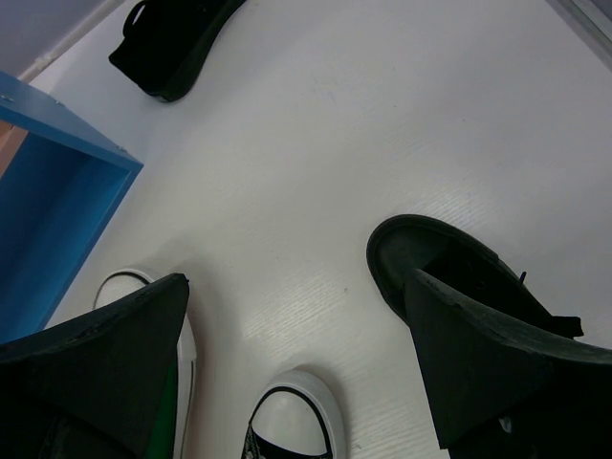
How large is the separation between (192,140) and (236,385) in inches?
10.45

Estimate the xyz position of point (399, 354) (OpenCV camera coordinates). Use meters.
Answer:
(0.079, 0.106, 0.327)

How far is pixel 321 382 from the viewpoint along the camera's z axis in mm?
329

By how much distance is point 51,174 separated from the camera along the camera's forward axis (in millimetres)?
447

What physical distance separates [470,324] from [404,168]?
0.276m

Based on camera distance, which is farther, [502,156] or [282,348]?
[282,348]

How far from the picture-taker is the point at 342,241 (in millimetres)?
356

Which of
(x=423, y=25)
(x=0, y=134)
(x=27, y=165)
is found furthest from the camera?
(x=27, y=165)

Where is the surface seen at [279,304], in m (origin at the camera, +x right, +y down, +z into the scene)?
(-0.027, 0.070, 0.365)

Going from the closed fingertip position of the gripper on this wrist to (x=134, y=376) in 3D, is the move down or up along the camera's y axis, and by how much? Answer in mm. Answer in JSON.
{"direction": "down", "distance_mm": 21}

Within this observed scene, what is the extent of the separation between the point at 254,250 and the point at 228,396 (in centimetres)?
14.5

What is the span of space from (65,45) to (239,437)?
1.774 ft

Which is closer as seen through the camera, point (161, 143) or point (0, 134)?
point (0, 134)

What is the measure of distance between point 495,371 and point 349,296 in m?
0.271

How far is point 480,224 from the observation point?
0.323 m

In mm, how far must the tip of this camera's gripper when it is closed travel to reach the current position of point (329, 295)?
208

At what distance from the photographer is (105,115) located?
1.529 ft

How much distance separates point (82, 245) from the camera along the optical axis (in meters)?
0.438

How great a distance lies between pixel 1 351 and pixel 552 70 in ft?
1.329

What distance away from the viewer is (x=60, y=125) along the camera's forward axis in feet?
1.164

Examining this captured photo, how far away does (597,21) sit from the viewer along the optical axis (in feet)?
1.059

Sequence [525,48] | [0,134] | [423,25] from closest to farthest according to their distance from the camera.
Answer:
[0,134] → [525,48] → [423,25]

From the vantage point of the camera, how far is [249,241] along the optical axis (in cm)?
38.4

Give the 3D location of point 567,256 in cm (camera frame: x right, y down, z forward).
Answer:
(20.9, 2.0, 30.1)

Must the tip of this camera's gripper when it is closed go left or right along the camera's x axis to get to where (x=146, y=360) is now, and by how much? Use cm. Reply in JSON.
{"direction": "left", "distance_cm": 4.3}

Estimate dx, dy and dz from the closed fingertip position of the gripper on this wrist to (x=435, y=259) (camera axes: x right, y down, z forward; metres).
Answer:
(0.103, 0.002, 0.141)
